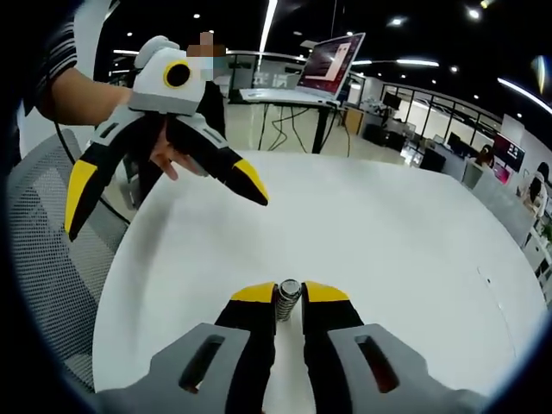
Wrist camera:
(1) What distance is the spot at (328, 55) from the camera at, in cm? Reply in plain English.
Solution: Relative to the camera, the spot at (328, 55) sits at a depth of 46.0 centimeters.
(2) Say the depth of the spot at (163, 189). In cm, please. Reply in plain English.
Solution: The z-distance from the camera to the spot at (163, 189) is 27.5 centimeters.
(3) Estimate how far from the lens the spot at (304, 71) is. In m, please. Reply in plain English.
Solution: From the viewpoint of this photo, the spot at (304, 71) is 0.618 meters away.
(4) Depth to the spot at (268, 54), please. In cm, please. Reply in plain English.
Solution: Relative to the camera, the spot at (268, 54) sits at a depth of 394.1 centimeters.
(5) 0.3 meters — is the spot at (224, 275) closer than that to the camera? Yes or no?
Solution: Yes
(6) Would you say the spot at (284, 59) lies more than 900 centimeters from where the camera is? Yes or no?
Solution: No
